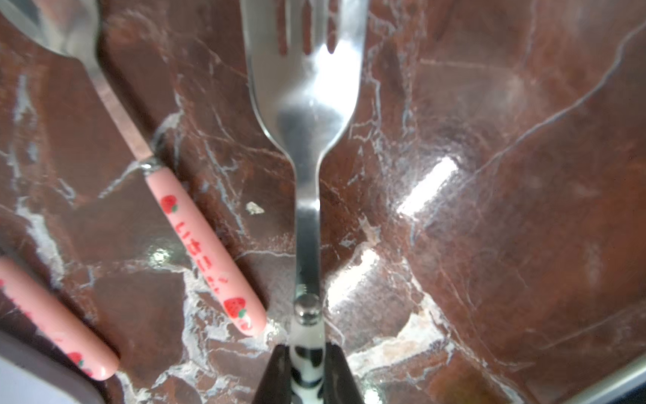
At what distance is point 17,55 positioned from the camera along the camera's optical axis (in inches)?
3.69

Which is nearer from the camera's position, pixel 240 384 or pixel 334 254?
pixel 334 254

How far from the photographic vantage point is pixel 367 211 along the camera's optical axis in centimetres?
10.6

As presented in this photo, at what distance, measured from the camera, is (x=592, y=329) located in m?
0.12

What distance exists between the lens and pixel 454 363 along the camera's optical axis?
0.13 meters

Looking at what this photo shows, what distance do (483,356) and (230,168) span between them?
0.474 ft

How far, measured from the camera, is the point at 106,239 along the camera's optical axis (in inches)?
4.63

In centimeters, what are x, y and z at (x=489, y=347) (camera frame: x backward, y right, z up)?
(-12.4, 7.9, -6.5)

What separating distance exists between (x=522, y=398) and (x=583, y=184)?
10.4 centimetres

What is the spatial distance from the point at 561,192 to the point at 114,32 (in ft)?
0.57

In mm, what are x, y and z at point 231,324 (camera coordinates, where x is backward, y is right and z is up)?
(-130, -49, -61)

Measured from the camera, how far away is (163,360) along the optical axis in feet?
0.46

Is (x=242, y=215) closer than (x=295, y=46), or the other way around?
(x=295, y=46)

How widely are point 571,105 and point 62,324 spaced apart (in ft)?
0.79

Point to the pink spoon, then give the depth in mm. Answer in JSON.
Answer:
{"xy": [203, 247], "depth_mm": 102}

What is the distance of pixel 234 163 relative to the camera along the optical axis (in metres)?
0.10

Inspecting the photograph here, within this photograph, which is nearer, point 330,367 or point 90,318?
point 330,367

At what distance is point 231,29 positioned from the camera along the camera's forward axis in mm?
89
